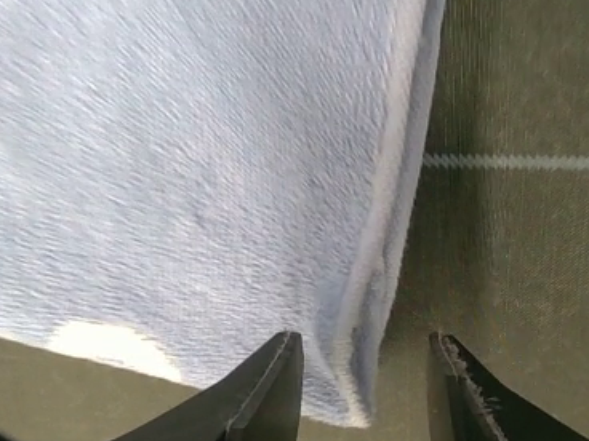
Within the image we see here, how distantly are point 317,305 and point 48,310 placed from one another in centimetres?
7.5

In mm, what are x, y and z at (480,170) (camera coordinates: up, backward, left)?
(13, -153, -46)

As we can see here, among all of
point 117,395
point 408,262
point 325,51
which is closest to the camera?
point 325,51

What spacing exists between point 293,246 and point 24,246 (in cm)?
7.6

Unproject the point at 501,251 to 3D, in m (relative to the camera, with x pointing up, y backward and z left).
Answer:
(-0.008, -0.156, -0.053)

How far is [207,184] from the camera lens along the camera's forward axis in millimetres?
163

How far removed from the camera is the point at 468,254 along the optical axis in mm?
159

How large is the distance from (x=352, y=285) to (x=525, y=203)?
48 millimetres

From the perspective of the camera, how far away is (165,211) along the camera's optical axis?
16.8 centimetres

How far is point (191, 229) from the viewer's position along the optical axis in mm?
166

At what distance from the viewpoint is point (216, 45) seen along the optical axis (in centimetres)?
15.3

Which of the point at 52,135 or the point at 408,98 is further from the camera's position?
the point at 52,135

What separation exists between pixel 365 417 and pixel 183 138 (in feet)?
0.277

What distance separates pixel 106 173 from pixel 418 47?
0.086 meters

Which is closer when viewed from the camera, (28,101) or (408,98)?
(408,98)

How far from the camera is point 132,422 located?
0.209 meters

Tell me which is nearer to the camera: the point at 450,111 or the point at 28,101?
the point at 450,111

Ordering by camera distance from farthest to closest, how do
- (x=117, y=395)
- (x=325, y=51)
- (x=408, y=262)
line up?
(x=117, y=395)
(x=408, y=262)
(x=325, y=51)

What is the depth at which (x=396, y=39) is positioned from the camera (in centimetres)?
13.7

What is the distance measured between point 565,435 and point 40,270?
145 millimetres

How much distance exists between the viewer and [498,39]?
144 millimetres

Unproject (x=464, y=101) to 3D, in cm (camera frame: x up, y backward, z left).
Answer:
(2.9, -15.0, -4.1)

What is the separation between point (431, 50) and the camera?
0.139 metres
